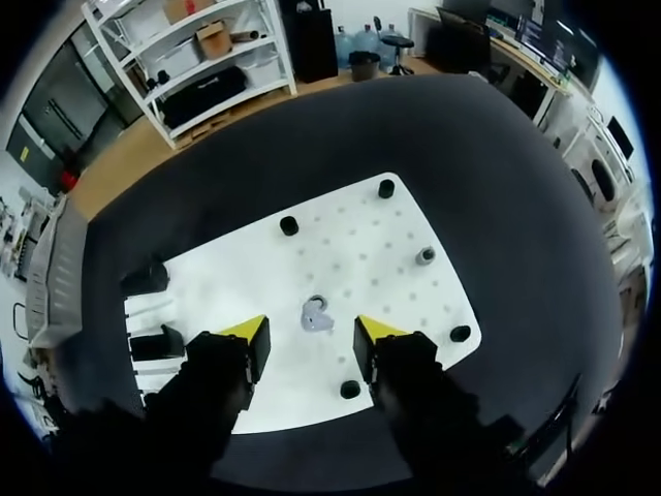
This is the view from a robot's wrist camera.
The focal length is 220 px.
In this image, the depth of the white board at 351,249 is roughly 15.4 cm.
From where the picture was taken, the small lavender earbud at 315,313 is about 10.9 cm away.
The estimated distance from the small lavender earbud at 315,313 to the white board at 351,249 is 6.0 cm.
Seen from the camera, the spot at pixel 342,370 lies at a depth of 12.2 cm.
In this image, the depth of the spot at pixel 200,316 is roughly 14.6 cm.
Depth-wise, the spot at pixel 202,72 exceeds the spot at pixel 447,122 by 108.9 cm.
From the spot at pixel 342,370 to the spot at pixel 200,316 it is 11.2 cm.
